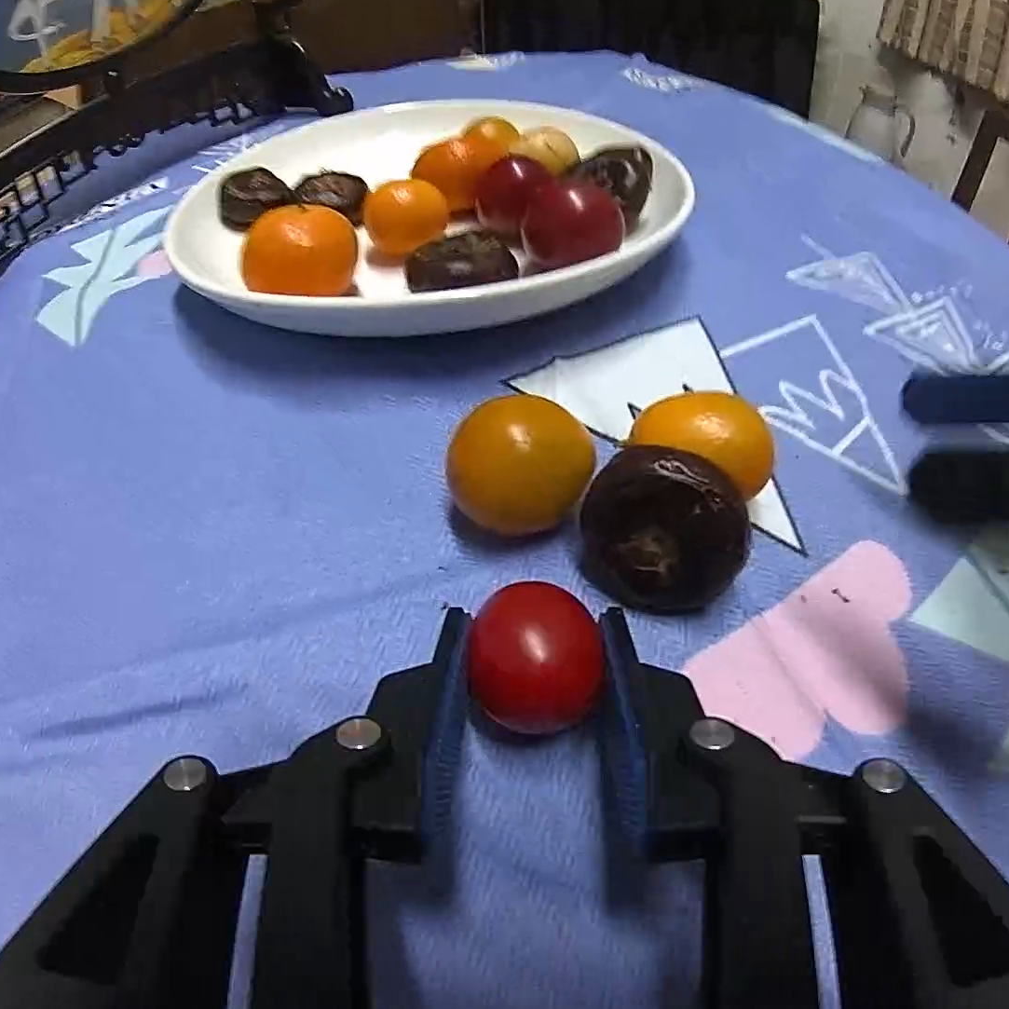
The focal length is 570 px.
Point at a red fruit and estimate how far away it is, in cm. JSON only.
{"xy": [537, 658], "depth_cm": 10.6}
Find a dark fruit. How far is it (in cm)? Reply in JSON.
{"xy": [664, 527], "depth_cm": 12.7}
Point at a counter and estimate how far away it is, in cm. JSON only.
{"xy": [122, 507], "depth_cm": 15.5}
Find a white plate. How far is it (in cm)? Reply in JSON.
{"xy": [439, 311], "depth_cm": 17.1}
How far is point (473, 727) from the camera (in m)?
0.122
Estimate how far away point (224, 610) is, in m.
0.136
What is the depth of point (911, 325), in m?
0.236
